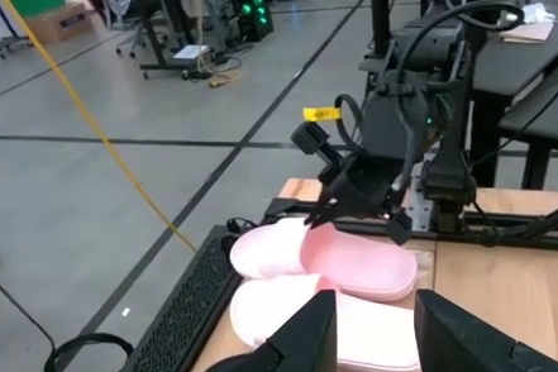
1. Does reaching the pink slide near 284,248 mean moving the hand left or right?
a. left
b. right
a.
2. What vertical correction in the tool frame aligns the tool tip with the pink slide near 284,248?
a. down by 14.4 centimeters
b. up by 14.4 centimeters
a.
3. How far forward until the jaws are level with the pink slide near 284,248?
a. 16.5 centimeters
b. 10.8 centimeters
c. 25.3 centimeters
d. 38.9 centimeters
d.
